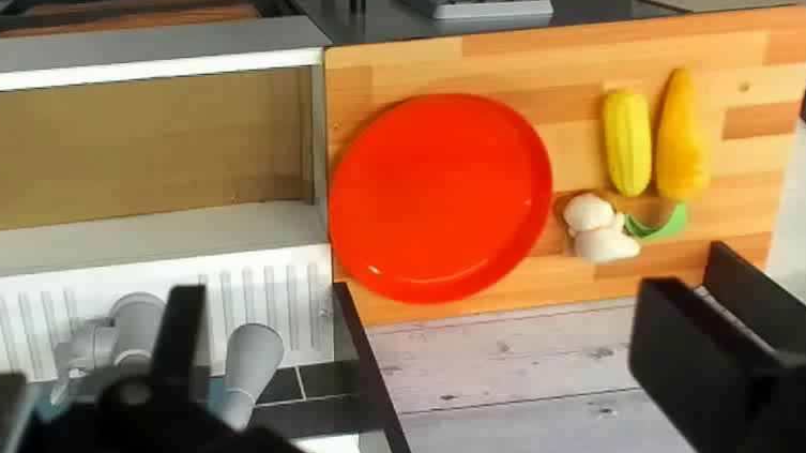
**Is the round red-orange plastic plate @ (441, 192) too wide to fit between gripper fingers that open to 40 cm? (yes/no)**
No.

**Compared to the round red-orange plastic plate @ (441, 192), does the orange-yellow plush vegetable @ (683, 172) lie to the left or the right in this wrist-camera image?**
Right.

